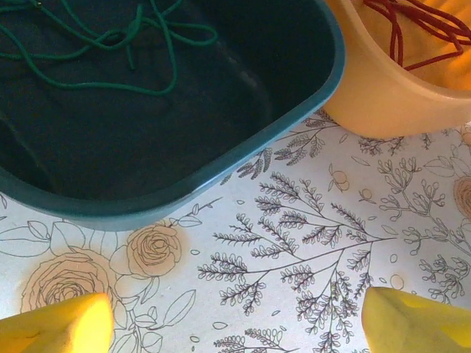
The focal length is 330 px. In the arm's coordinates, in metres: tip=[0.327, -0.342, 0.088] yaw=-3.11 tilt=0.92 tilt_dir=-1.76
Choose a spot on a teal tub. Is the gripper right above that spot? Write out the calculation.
Teal tub: pixel (211, 179)
Spot straight below the gripper: (197, 319)
Gap right in the image ≈ -0.008 m (as if seen from straight overhead; perspective puts the point's pixel right of the landing spot)
Gap up in the image ≈ 0.040 m
Image right, in the arm's axes = (cos(yaw), sin(yaw)) = (cos(-3.11), sin(-3.11)) = (-1.000, -0.032)
Image up, in the arm's axes = (-sin(yaw), cos(yaw)) = (0.032, -1.000)
Move = gap right × image right + gap up × image up = -0.008 × (-1.000, -0.032) + 0.040 × (0.032, -1.000) = (0.009, -0.040) m
Goal = tip + move = (0.327, -0.342) + (0.009, -0.040) = (0.336, -0.382) m
Distance to move = √(0.009² + (-0.040)²) = 0.041 m
Lined up (within 0.02 m)? 0.041 ≥ 0.02, so no
